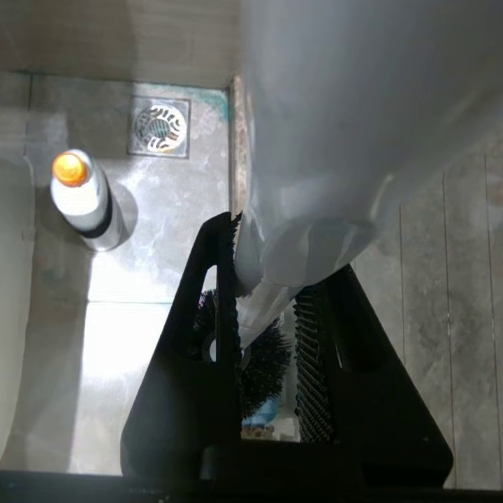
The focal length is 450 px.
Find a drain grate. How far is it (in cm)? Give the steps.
Position in the image: (158, 126)
Edges: (158, 156), (162, 97)
Size in the image = √((162 - 158)² + (156 - 97)²) = 59 px
Actual size ≈ 10.3 cm
Depth = focal length × actual size / size in the image = 450 × 10.3 / 59 = 78.6 cm
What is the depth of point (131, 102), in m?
0.76
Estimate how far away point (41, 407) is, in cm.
67.8
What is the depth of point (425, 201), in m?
0.78
